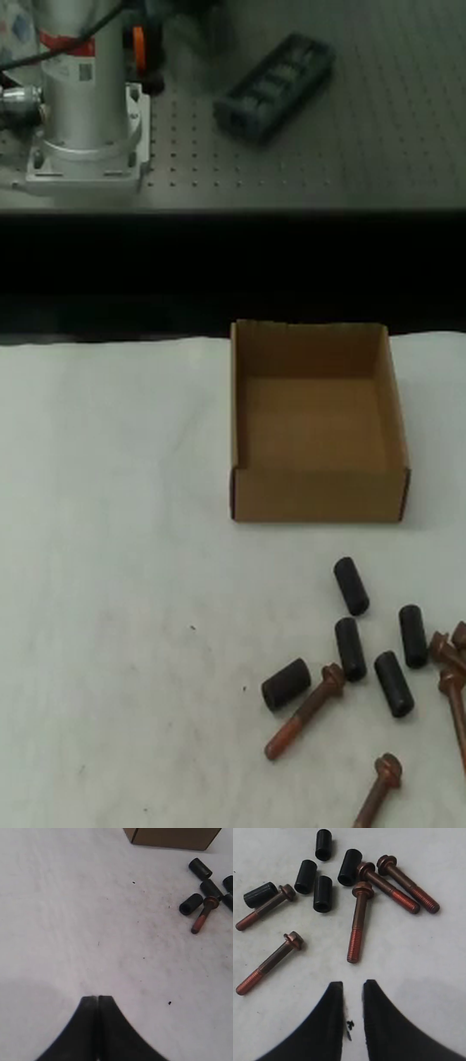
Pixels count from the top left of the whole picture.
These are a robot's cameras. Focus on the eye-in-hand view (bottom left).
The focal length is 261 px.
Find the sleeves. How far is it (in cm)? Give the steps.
Location: (200, 868)
Edges: (191, 861), (208, 877)
Size in the image = sqrt((208 - 191)^2 + (877 - 861)^2) = 23 px
Physical size: about 3.5 cm
Distance = focal length * physical size / size in the image = 261 * 3.5 / 23 = 39.7 cm
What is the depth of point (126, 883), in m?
0.343
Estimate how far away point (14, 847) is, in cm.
31.7
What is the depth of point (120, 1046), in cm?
7.7
